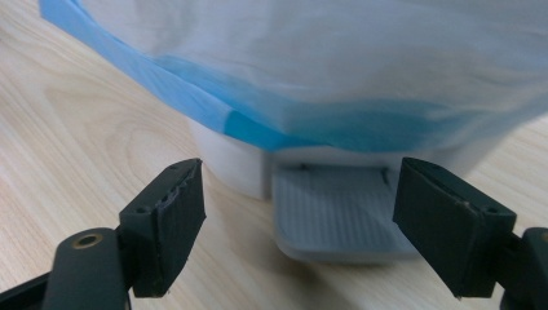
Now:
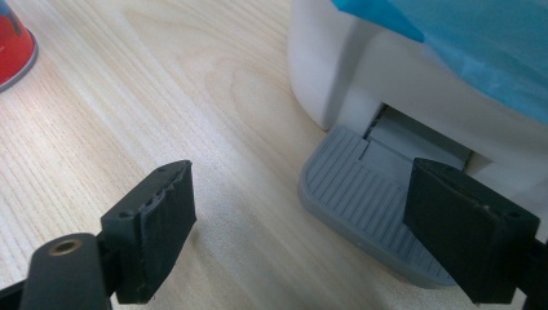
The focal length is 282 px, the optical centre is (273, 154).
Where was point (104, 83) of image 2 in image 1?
[16, 154]
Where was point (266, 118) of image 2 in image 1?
[154, 168]
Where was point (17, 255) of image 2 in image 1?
out of view
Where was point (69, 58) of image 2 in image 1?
out of view
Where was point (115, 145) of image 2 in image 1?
[17, 206]
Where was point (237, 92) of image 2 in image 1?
[132, 149]
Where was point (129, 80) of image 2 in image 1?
[40, 149]
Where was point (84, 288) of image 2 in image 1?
on the gripper
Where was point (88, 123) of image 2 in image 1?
out of view
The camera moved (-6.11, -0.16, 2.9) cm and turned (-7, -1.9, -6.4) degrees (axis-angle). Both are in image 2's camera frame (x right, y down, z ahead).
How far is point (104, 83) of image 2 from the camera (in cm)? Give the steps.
Same point in image 1: (16, 154)
Lens distortion: small
With the camera's turn undone = (16, 154) rotated by (7, 1.9, 6.4) degrees = (33, 92)
Shift in x = 33 − 104 = -71 px
Pixels from centre = 33 − 273 = -240 px
Depth = (focal length × move right − pixels from centre × move ahead) / shift = (282 × (-6.11) − (-240) × 2.9) / (-71) = (-1723.02 − (-696)) / (-71) = -1027.02 / (-71) = 14.5 cm
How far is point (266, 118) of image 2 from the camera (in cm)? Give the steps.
Same point in image 1: (154, 168)
Lens distortion: small
With the camera's turn undone = (154, 168) rotated by (7, 1.9, 6.4) degrees = (165, 121)
Shift in x = 165 − 266 = -101 px
Pixels from centre = 165 − 273 = -108 px
Depth = (focal length × move right − pixels from centre × move ahead) / shift = (282 × (-6.11) − (-108) × 2.9) / (-101) = (-1723.02 − (-313.2)) / (-101) = -1409.82 / (-101) = 14.0 cm
